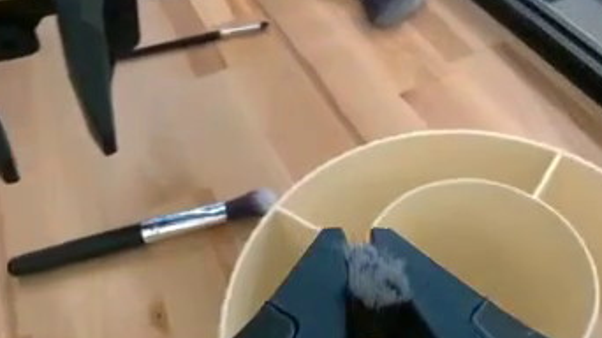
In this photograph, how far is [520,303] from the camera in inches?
6.54

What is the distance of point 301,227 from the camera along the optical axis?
200mm

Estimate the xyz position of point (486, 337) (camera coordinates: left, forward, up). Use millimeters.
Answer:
(-21, 66, -19)

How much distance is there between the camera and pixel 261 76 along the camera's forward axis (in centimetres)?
39.2

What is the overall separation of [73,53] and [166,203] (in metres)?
0.169

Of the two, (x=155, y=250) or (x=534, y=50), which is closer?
(x=155, y=250)

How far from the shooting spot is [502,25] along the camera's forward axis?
1.297 feet

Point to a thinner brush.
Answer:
[194, 36]

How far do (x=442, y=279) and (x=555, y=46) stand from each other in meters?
0.320

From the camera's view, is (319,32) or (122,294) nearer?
(122,294)

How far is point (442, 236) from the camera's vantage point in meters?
0.176

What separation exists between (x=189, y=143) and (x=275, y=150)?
0.056 meters

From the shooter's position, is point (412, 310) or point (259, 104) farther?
point (259, 104)

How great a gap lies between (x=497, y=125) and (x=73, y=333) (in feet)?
0.846

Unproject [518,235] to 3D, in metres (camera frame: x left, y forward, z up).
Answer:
(-0.064, 0.168, -0.019)

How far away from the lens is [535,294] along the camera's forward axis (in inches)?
6.38

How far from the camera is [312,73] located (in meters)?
0.388

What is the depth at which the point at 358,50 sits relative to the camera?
39.8 cm
